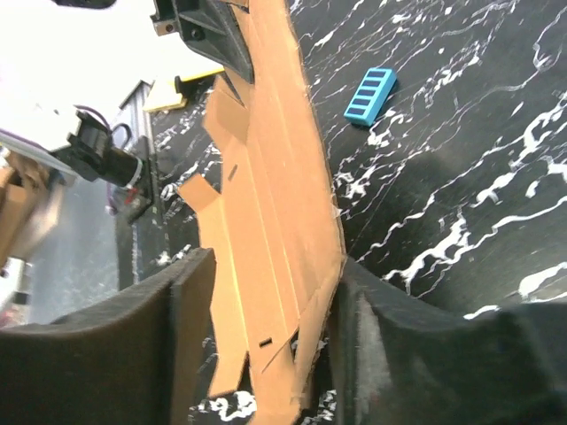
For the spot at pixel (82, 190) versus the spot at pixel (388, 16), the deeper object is the spot at pixel (82, 190).
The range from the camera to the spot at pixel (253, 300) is 0.340 m.
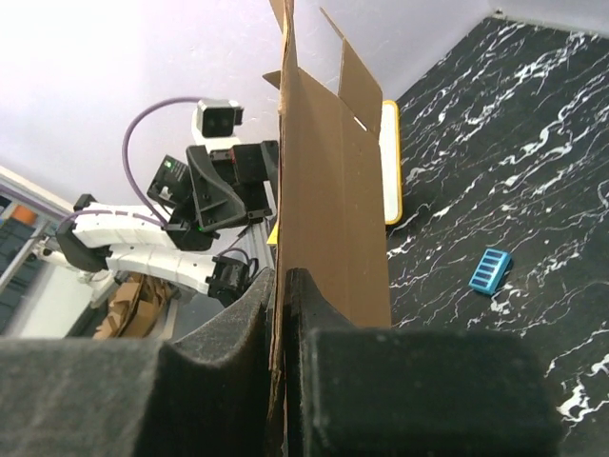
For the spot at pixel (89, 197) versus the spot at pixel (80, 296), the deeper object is the spot at pixel (80, 296).
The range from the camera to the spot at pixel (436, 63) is 0.862 m.
